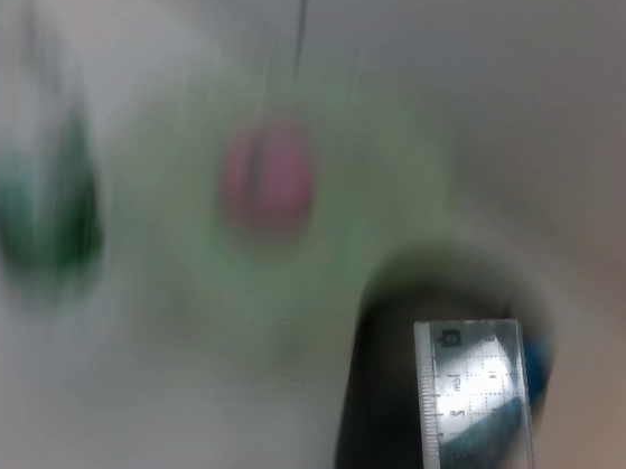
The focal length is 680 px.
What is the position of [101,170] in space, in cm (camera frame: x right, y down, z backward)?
(-14.8, -4.5, -47.6)

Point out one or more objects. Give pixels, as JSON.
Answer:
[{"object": "clear ruler", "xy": [475, 407]}]

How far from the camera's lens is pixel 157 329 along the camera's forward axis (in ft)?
1.299

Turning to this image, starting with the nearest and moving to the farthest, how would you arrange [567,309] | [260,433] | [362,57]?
[260,433], [567,309], [362,57]

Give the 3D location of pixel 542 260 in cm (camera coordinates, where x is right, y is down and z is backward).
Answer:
(15.5, 1.7, -46.0)

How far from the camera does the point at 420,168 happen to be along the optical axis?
1.633ft

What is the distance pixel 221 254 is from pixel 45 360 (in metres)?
0.118

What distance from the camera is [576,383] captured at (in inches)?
15.51

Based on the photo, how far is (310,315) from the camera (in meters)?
0.409

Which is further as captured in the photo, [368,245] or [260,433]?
[368,245]

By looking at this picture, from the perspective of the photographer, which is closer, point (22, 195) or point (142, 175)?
point (22, 195)

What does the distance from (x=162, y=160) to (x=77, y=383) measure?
175 millimetres

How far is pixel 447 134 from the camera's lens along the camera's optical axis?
50.5cm

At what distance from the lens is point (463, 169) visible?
502mm

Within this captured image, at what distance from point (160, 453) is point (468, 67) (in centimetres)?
30.9

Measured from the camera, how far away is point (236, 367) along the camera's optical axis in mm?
383

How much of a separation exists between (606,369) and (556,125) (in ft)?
0.505

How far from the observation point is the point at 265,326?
15.85 inches
